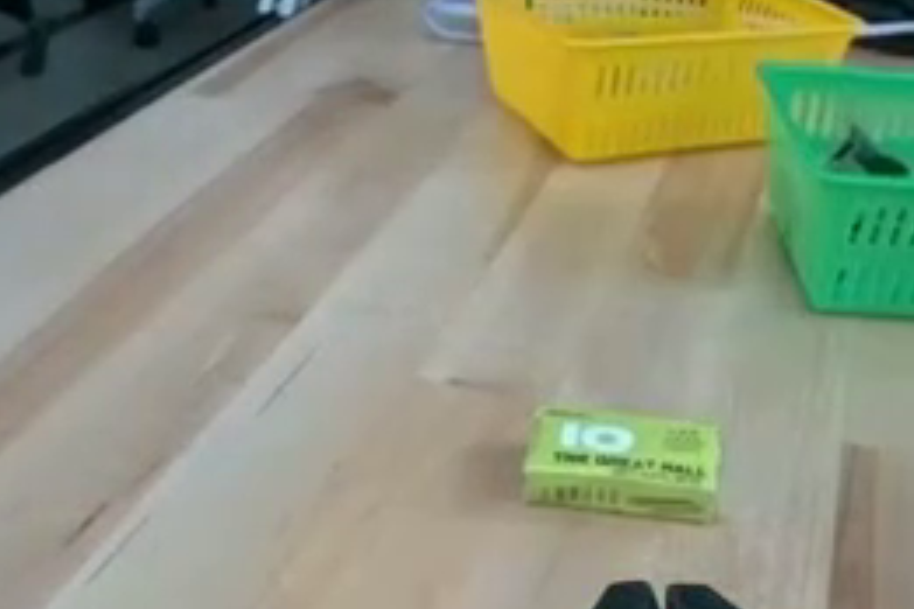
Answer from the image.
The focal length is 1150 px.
What's the grasp width for the small yellow-green box at [632, 463]?
A: 1.6 centimetres
B: 2.8 centimetres
B
The yellow bin at [593, 85] to the small yellow-green box at [632, 463], how far?
A: 32.8 centimetres
B: 16.2 centimetres
C: 23.0 centimetres
D: 11.4 centimetres
C
Does the small yellow-green box at [632, 463] or the yellow bin at [593, 85] sit farther from the camera?
A: the yellow bin
B: the small yellow-green box
A
